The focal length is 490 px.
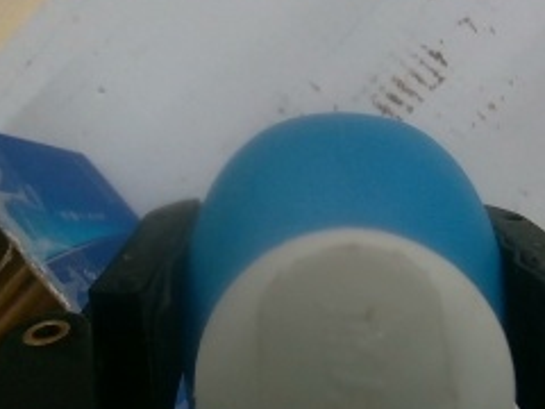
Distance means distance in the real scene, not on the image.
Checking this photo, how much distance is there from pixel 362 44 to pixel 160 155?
181 millimetres

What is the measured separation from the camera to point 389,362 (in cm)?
6.0

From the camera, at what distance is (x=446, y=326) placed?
0.203 feet

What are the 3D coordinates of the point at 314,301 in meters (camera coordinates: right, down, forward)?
(0.005, 0.012, 0.063)

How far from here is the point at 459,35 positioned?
36.8 centimetres

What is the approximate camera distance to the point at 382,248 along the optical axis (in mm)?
65

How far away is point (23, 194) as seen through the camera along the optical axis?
271 millimetres

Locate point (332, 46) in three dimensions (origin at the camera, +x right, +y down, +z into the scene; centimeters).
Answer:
(4.7, -12.2, 38.0)

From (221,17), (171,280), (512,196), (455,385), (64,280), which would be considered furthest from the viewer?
(221,17)

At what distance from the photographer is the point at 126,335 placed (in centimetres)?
7.3

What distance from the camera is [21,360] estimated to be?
6.5 cm

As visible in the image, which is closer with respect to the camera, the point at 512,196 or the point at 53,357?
the point at 53,357

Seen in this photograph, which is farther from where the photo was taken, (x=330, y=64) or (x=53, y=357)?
(x=330, y=64)

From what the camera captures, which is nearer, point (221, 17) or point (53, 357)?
point (53, 357)

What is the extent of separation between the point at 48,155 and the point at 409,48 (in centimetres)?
27.5

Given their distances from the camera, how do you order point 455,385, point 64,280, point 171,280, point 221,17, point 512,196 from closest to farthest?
point 455,385 → point 171,280 → point 64,280 → point 512,196 → point 221,17

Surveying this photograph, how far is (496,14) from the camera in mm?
365

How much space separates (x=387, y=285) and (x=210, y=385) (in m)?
0.03

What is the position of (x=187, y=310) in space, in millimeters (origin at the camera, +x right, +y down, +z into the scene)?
(-15, 18, 85)

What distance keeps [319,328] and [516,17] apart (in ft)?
1.25

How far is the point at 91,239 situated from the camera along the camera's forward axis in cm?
29.5

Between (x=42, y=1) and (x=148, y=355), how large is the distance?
428 millimetres

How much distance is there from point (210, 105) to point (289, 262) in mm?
342
